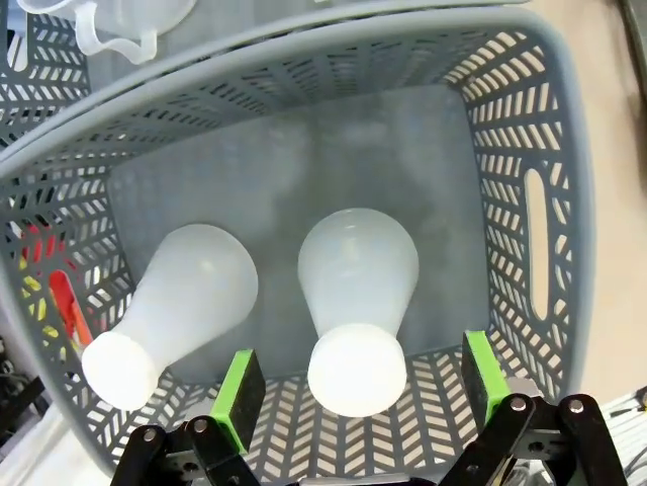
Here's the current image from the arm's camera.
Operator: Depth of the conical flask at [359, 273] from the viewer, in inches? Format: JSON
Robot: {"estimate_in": 7.2}
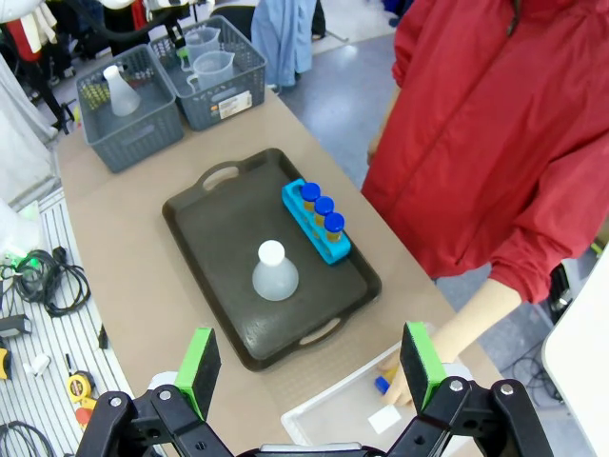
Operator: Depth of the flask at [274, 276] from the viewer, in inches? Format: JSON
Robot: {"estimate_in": 21.6}
